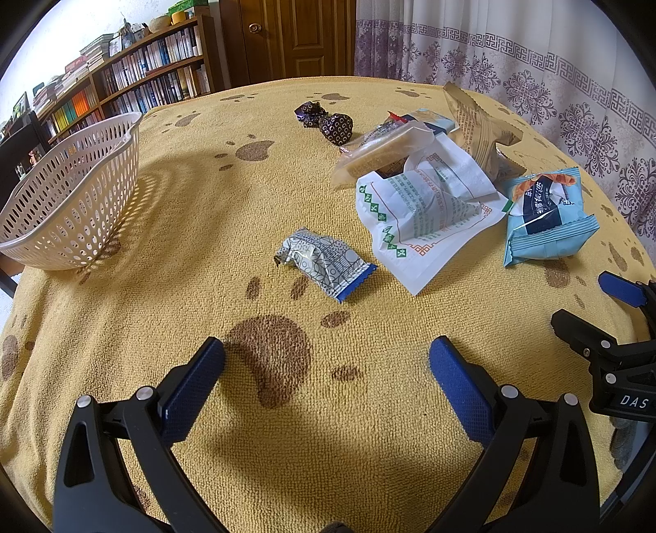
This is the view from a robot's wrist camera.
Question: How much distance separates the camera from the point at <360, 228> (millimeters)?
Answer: 156mm

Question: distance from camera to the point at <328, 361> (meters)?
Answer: 0.109m

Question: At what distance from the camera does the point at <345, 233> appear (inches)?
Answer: 6.1in

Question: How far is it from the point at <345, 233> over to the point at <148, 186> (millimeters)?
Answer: 198mm

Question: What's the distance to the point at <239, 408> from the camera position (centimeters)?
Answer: 9.6cm

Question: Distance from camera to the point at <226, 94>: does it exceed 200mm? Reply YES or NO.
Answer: YES

